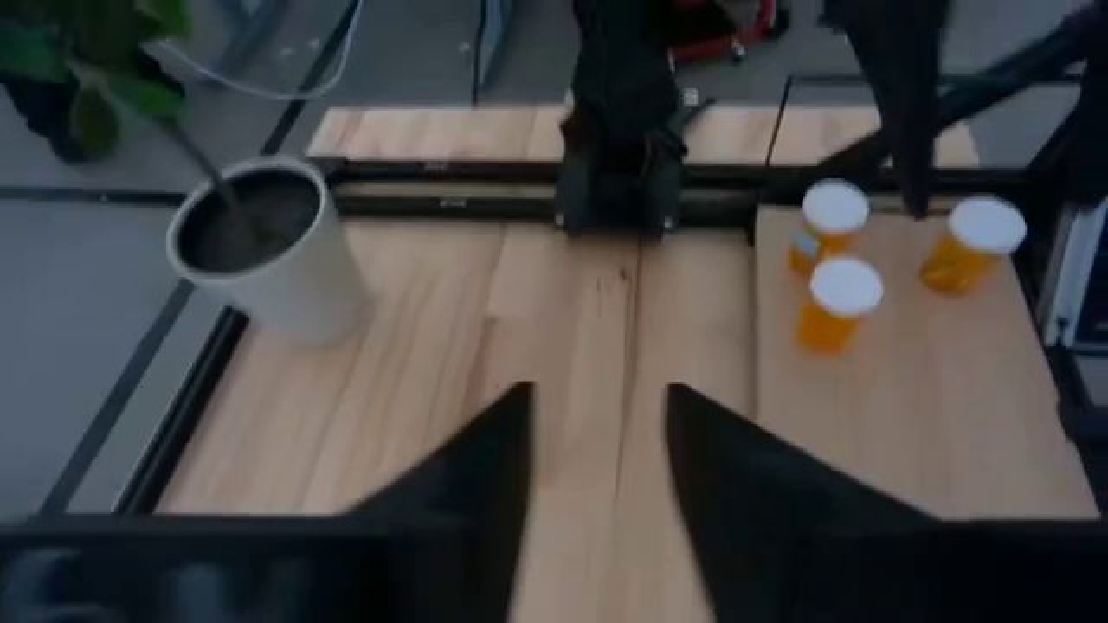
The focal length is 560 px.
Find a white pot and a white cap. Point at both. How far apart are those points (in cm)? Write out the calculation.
White pot: at (298, 293), depth ≈ 46.7 cm
White cap: at (849, 288), depth ≈ 38.3 cm
Difference in the image plane ≈ 41.7 cm
Depth difference = 46.7 - 38.3 = 8.4 cm
Straight-line distance = sqrt(difference in the image plane^2 + depth difference^2) = sqrt(41.7^2 + 8.4^2) = 42.5 cm
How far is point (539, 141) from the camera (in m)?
0.66
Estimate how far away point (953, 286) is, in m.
0.44
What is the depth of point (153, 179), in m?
2.16
